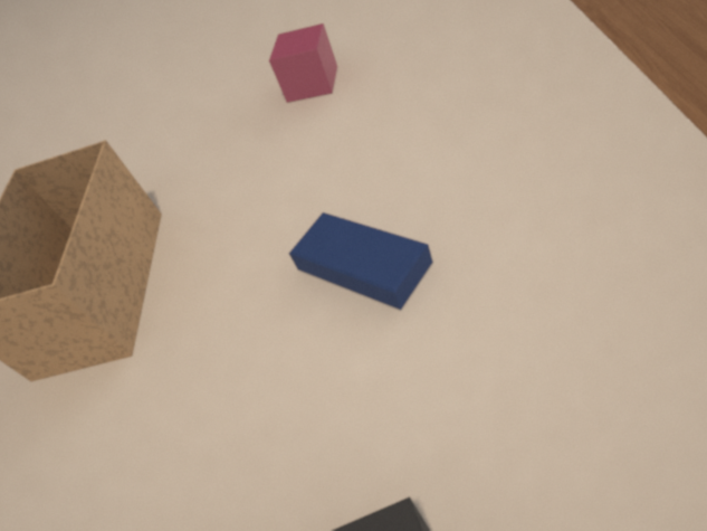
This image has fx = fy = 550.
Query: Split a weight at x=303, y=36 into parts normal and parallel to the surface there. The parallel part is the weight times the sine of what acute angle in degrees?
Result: 0 deg
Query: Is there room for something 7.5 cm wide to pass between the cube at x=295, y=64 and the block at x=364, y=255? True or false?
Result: true
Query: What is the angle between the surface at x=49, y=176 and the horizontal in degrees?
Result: 90 deg
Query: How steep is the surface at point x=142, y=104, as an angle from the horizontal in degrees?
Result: 0 deg
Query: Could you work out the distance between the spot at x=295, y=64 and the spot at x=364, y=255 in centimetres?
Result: 20.8 cm
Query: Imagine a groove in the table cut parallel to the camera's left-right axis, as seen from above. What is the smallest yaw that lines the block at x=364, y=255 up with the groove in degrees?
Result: 35 deg
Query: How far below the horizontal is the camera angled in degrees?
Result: 47 deg
